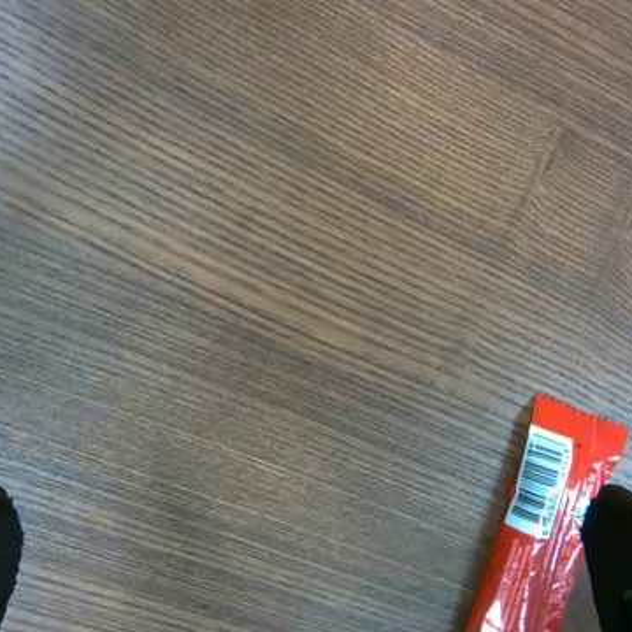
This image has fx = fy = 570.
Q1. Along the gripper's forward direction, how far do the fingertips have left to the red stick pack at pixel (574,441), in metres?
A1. 0.076 m.

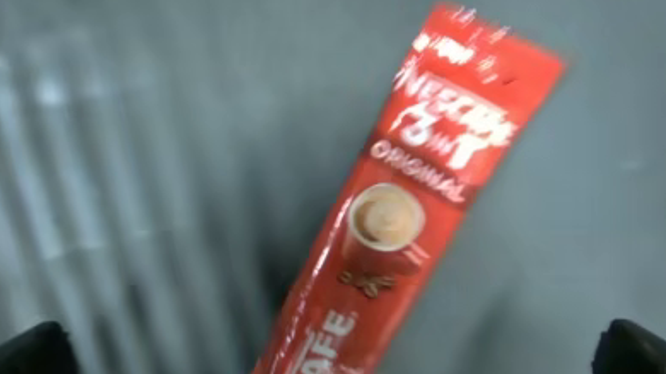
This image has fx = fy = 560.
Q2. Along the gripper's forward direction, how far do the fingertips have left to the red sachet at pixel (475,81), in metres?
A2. 0.062 m.

